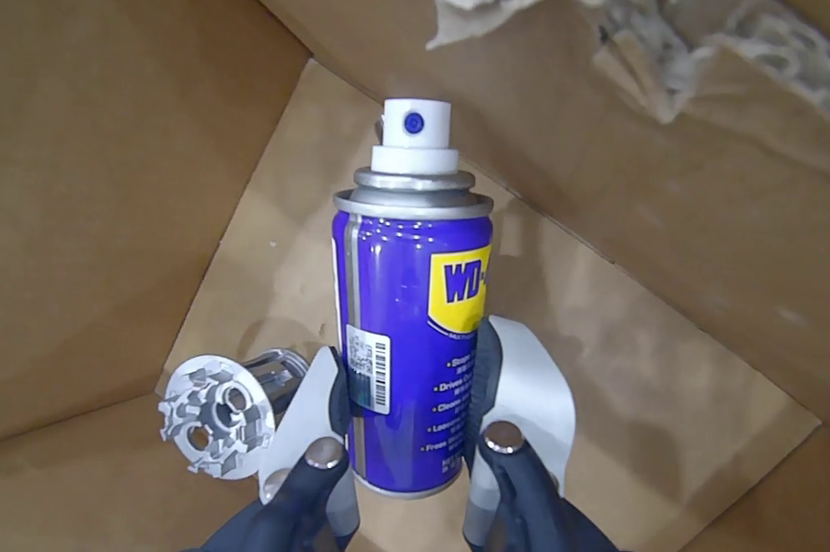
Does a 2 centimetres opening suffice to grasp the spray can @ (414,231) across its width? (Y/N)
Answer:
N.
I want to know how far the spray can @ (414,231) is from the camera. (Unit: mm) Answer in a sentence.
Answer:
The range from the camera to the spray can @ (414,231) is 91 millimetres.
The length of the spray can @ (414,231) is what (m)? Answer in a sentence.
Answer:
The physical length of the spray can @ (414,231) comes to roughly 0.107 metres.
